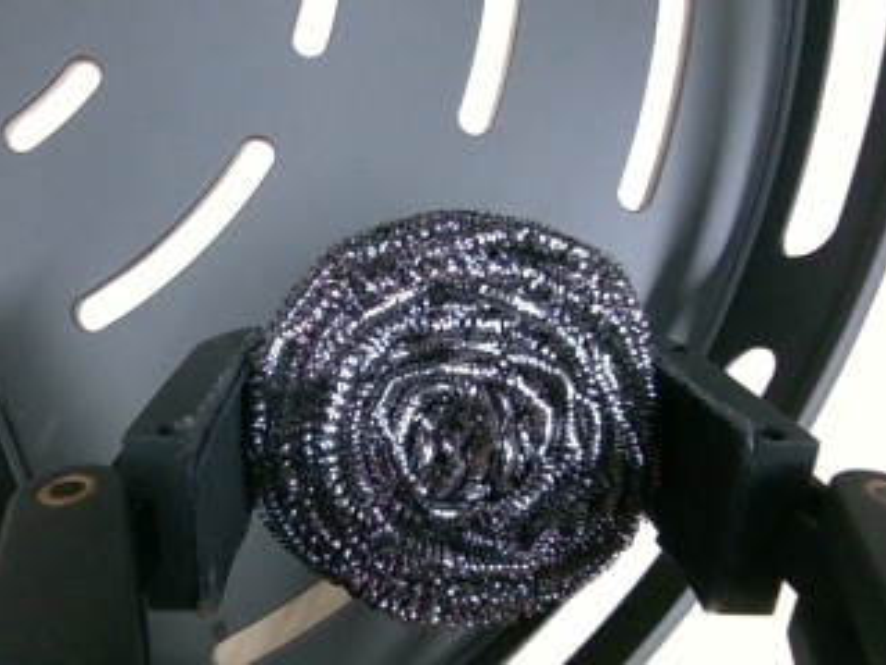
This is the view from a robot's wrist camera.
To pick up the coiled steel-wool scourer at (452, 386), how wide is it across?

My estimate is 55mm.

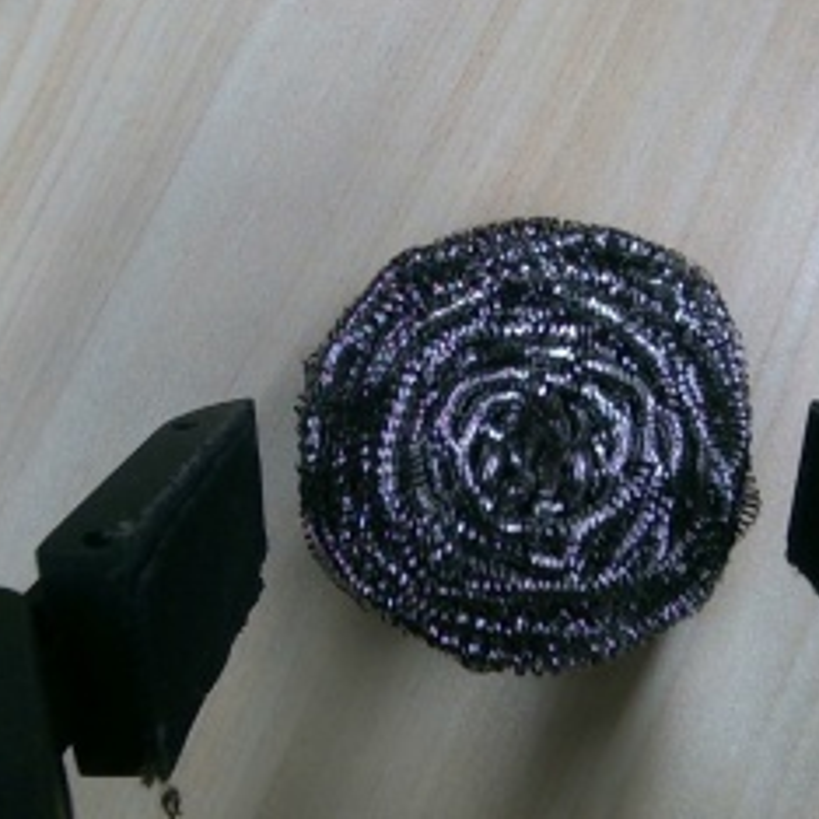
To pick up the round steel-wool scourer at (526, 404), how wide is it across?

My estimate is 54mm.

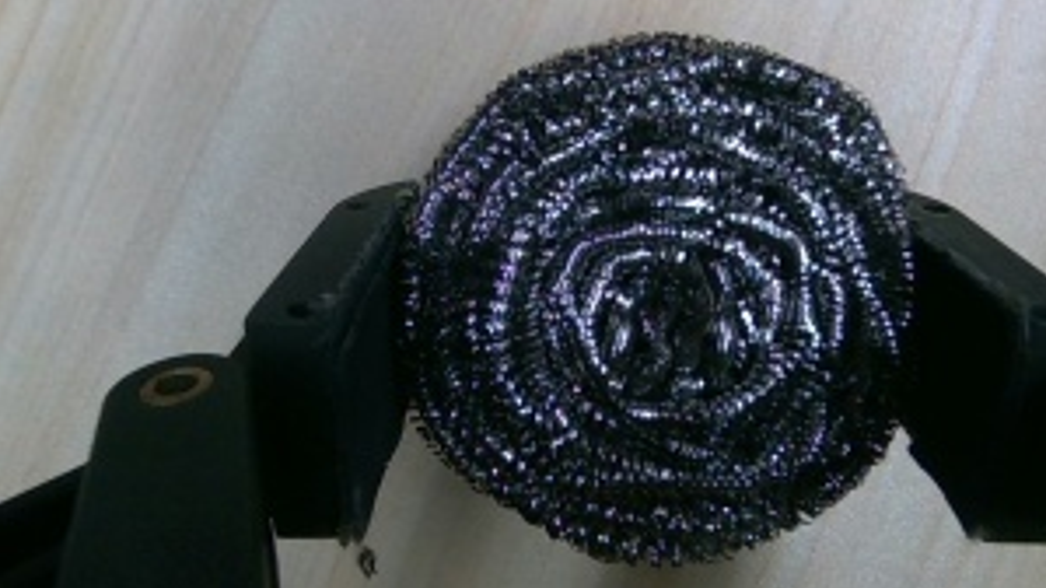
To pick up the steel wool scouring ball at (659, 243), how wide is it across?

My estimate is 54mm.

